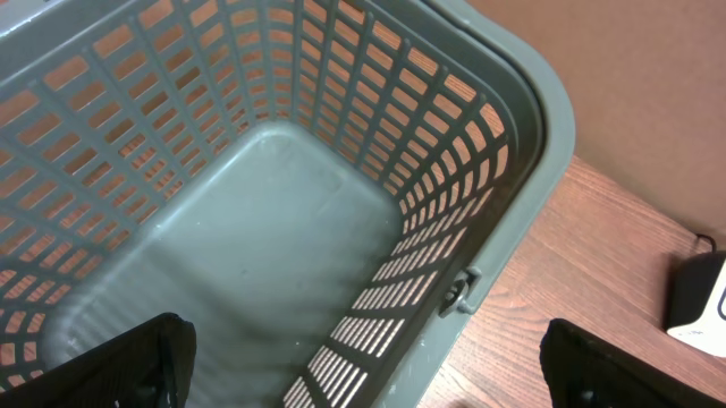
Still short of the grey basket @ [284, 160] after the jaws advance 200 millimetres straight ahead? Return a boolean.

True

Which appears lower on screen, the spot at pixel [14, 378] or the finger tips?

The spot at pixel [14, 378]

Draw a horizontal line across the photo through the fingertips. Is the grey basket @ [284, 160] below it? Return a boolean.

False

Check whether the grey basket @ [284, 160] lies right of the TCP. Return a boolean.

False

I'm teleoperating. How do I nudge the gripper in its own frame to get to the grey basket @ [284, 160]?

Left: 101 millimetres, down: 82 millimetres, forward: 371 millimetres

